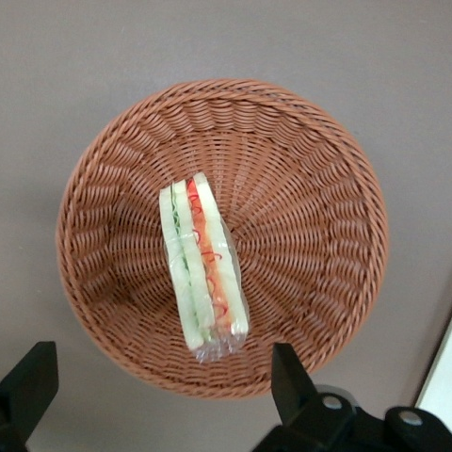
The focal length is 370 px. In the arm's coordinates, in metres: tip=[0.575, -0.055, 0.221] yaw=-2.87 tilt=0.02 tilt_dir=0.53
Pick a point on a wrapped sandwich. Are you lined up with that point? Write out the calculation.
Wrapped sandwich: pixel (201, 273)
Where the gripper would land: (180, 270)
Offset right in the image ≈ 0.016 m
Offset up in the image ≈ -0.001 m
Image right, in the arm's axes = (cos(yaw), sin(yaw)) = (cos(-2.87), sin(-2.87)) = (-0.963, -0.268)
Image up, in the arm's axes = (-sin(yaw), cos(yaw)) = (0.268, -0.963)
Move = offset right × image right + offset up × image up = 0.016 × (-0.963, -0.268) + (-0.001) × (0.268, -0.963) = (-0.016, -0.003) m
New position = tip + move = (0.575, -0.055) + (-0.016, -0.003) = (0.559, -0.058) m
Length of the move = √((-0.016)² + (-0.003)²) = 0.016 m
Lined up (within 0.02 m)? 0.016 < 0.02, so yes
